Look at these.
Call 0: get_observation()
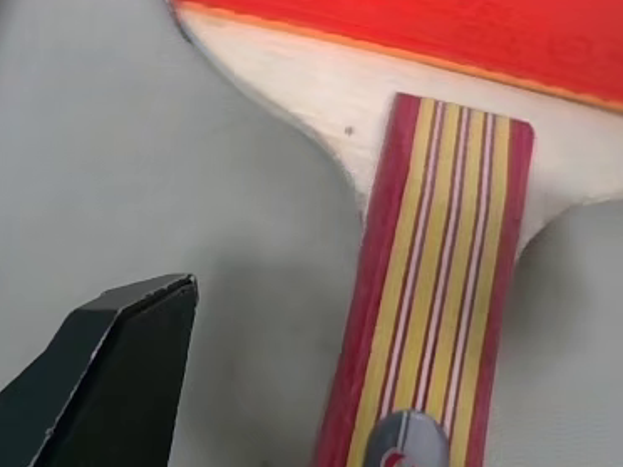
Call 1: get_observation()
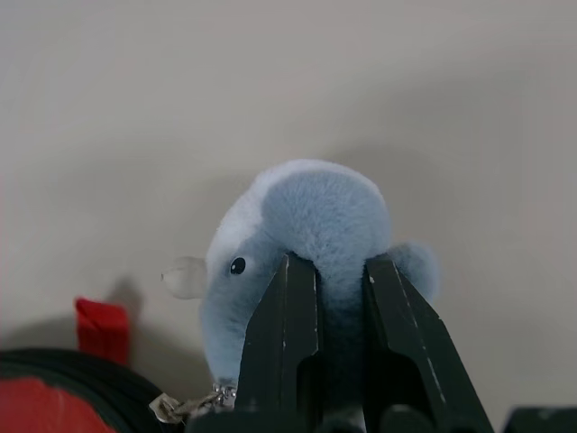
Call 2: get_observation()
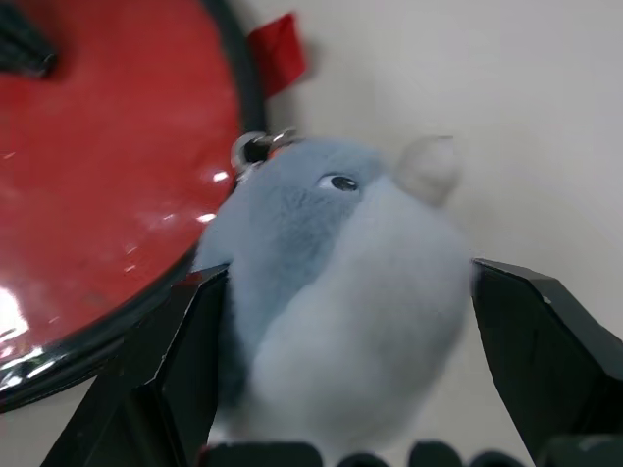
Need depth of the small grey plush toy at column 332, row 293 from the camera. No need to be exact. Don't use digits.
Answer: Eighty-one millimetres
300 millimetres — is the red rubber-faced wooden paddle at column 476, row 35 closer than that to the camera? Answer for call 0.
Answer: Yep
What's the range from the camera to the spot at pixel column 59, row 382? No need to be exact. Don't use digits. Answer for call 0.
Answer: Sixty-seven millimetres
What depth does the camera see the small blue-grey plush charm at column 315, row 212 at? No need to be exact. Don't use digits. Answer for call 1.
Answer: Eighty-six millimetres
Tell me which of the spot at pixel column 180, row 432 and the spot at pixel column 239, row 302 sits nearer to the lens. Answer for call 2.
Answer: The spot at pixel column 180, row 432
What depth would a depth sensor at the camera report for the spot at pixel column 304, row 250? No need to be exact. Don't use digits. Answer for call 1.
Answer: Eighty-four millimetres
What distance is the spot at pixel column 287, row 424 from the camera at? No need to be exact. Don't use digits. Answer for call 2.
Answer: Seventy-seven millimetres
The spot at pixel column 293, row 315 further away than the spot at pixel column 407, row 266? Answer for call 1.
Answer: Nope
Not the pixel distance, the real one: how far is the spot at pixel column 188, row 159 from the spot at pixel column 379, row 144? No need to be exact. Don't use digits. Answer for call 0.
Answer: Thirty-nine millimetres
